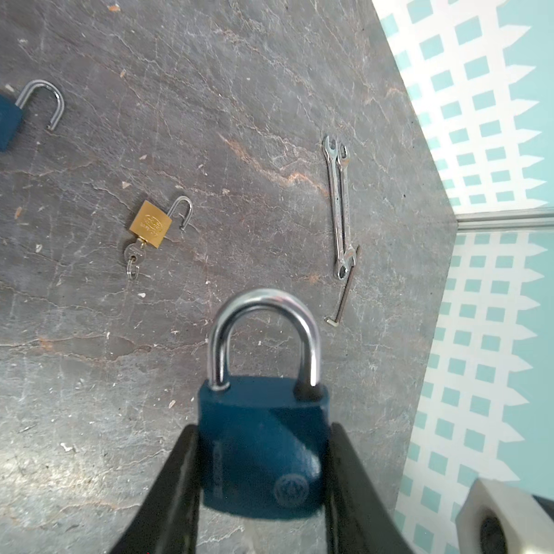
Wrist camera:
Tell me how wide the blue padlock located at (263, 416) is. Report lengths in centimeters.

Somewhere near 3.6 cm.

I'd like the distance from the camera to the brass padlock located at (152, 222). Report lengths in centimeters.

Estimated at 22.7 cm.

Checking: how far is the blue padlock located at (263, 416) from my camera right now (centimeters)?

It's roughly 8.4 cm from the lens.

